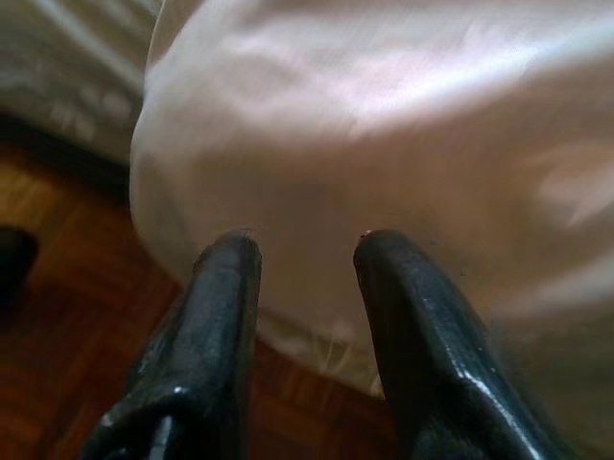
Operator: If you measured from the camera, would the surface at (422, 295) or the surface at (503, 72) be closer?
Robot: The surface at (422, 295)
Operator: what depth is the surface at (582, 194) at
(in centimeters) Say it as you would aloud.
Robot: Ten centimetres
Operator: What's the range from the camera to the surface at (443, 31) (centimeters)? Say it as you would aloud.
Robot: Eleven centimetres
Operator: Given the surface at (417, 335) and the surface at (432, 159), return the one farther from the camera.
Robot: The surface at (432, 159)
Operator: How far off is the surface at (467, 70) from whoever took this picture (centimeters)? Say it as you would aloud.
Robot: Ten centimetres
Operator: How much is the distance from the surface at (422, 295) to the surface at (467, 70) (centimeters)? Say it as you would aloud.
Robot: Seven centimetres
